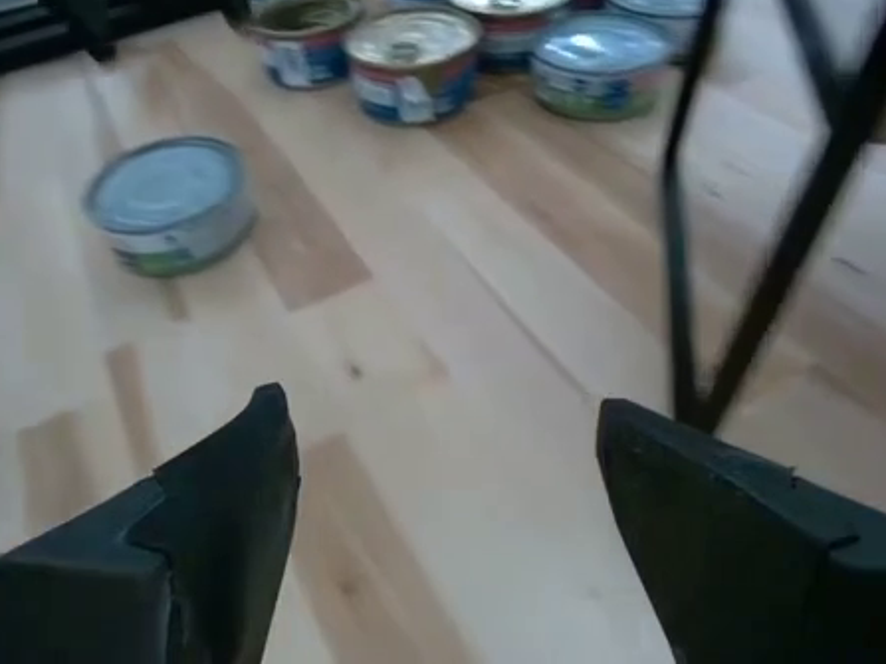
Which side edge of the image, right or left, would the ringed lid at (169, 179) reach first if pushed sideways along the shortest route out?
left
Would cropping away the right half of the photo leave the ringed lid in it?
yes
